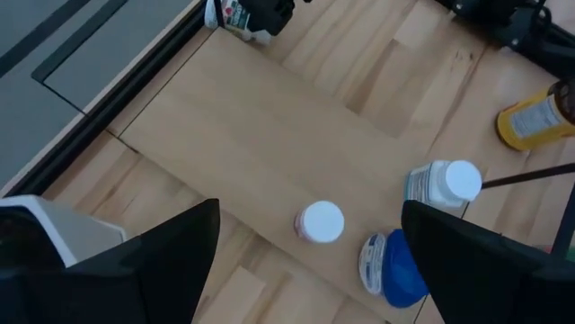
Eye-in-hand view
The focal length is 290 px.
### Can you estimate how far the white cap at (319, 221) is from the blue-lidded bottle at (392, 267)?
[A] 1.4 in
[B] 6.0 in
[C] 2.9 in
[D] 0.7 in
[C] 2.9 in

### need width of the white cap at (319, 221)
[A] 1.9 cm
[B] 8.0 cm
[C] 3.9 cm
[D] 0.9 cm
[C] 3.9 cm

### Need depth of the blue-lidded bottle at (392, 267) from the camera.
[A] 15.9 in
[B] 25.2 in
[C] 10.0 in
[C] 10.0 in

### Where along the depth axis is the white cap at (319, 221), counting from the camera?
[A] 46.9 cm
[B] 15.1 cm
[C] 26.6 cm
[C] 26.6 cm

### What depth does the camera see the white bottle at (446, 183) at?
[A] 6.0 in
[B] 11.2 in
[B] 11.2 in

